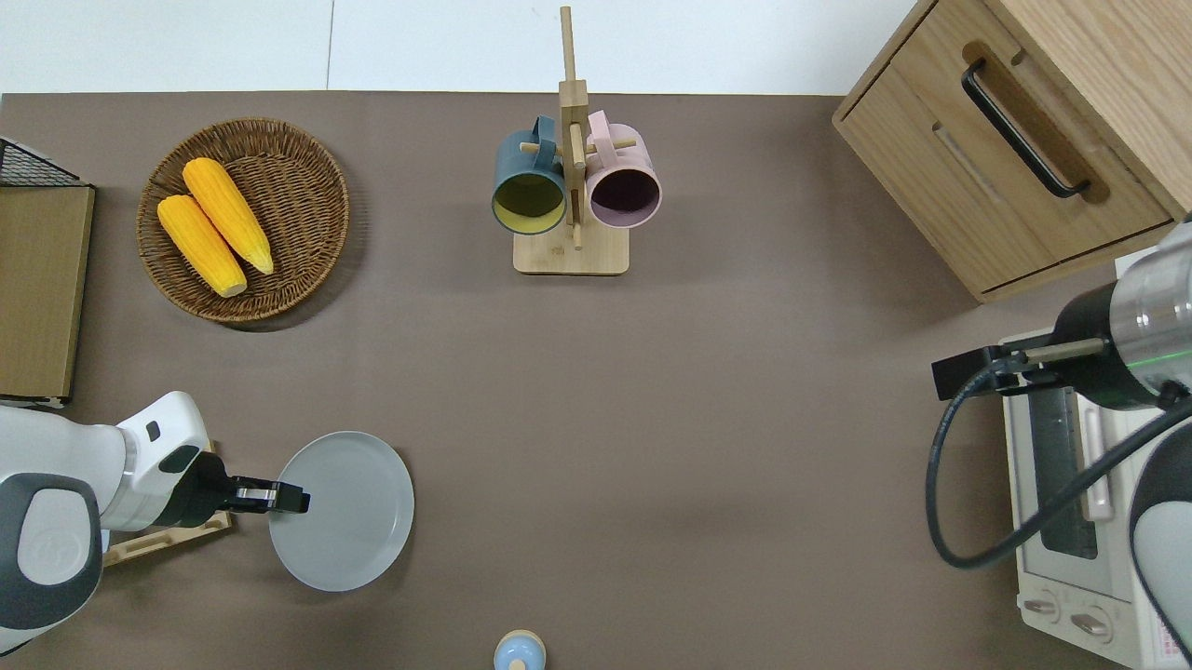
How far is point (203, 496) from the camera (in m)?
0.612
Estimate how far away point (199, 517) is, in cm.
61.7
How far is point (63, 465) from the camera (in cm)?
50.5
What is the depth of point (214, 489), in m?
0.621
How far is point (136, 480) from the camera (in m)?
0.549
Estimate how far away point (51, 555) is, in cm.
45.9
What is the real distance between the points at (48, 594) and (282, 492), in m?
0.226
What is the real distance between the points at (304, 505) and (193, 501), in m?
0.143
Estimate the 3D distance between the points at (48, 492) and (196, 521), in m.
0.159
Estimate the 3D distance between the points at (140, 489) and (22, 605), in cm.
12.4
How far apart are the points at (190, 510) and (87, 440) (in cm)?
11.4
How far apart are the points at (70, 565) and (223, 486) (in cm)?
16.4
